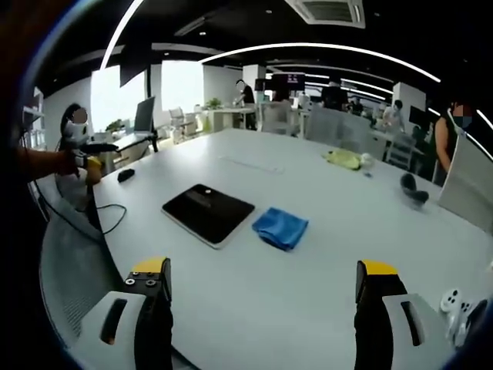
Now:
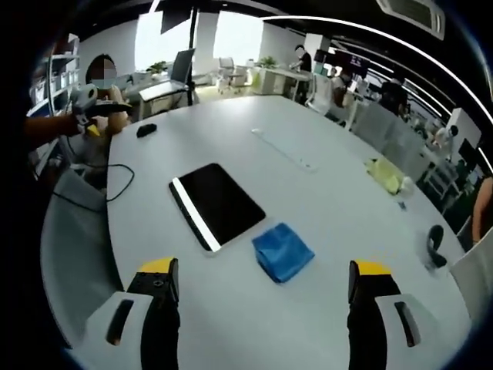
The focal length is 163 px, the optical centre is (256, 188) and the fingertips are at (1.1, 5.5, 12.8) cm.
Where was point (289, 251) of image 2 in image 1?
[286, 223]
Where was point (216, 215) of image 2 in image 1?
[212, 218]
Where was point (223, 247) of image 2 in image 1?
[227, 238]
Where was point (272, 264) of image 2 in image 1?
[275, 235]
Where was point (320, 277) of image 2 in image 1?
[321, 236]
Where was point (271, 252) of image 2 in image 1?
[271, 228]
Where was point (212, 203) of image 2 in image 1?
[207, 211]
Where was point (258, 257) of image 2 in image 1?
[261, 235]
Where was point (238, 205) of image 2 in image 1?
[229, 206]
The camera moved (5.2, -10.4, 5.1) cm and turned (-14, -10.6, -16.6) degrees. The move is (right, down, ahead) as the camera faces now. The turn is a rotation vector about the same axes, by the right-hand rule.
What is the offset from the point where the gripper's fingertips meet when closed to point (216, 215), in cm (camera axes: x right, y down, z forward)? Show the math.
Same point in image 1: (212, 218)
Lens distortion: small
With the camera's turn undone = (212, 218) rotated by (14, 10.6, 16.6) degrees = (242, 169)
Shift in y = 169 − 215 = -46 px
Pixels from centre = 169 − 188 = -19 px
Depth = (focal length × move down − pixels from centre × move ahead) ÷ shift = (163 × (-10.4) − (-19) × 5.1) ÷ (-46) = (-1695.2 − (-96.9)) ÷ (-46) = -1598.3 ÷ (-46) = 34.7 cm
Right of the camera ≈ -8.9 cm
Down from the camera ≈ 6.0 cm
Offset = (right, down, depth) − fingertips = (-8.9, 6.0, 34.7) − (1.1, 5.5, 12.8) = (-10.0, 0.5, 21.9) cm
Is that point where the fingertips would close? no
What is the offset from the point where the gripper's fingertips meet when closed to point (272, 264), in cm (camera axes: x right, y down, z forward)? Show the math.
Same point in image 1: (275, 235)
Lens distortion: too large to triangulate
Estimated depth ≈ 26.9 cm
Right of the camera ≈ 2.9 cm
Down from the camera ≈ 13.8 cm
Offset = (right, down, depth) − fingertips = (2.9, 13.8, 26.9) − (1.1, 5.5, 12.8) = (1.8, 8.3, 14.1) cm
Is that point where the fingertips would close? no
